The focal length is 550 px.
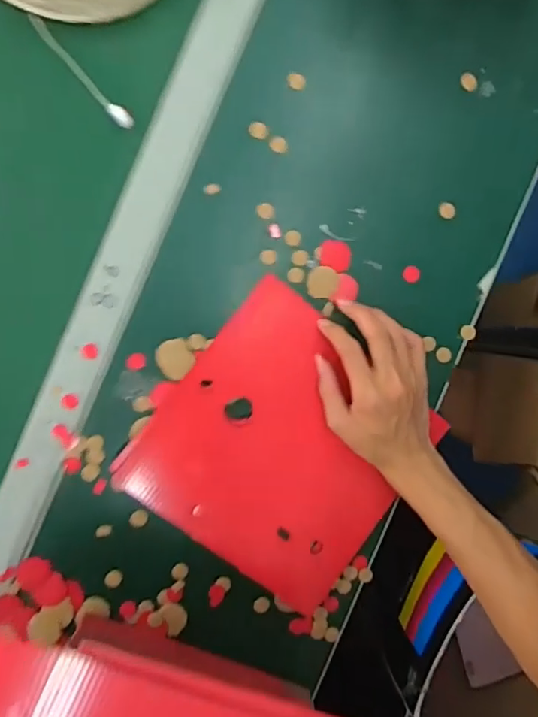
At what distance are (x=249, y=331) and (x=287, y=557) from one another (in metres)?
0.21

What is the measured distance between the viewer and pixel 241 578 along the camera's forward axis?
51.3 centimetres

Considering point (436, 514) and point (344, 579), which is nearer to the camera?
point (436, 514)

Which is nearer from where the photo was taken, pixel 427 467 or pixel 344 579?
pixel 427 467

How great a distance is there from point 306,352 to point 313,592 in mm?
223

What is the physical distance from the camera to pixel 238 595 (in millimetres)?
513

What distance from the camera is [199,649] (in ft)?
1.67

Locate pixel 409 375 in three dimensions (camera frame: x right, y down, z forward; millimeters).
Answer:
(117, 14, 459)

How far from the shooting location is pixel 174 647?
0.50 metres

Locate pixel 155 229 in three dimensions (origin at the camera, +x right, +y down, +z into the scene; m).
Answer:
(-0.099, -0.113, 0.483)

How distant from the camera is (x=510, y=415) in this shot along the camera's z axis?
87.4 cm

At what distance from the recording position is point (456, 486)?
46.4 cm

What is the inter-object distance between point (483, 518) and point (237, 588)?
23.0cm

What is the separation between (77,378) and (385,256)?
30.2 cm

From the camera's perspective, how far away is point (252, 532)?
0.50 metres

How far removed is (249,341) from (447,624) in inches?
12.27

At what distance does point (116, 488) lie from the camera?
0.49 m

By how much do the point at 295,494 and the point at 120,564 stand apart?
17.1 cm

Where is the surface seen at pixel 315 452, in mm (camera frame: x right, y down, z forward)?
(43, 86, 503)

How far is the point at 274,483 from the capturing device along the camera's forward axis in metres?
0.50
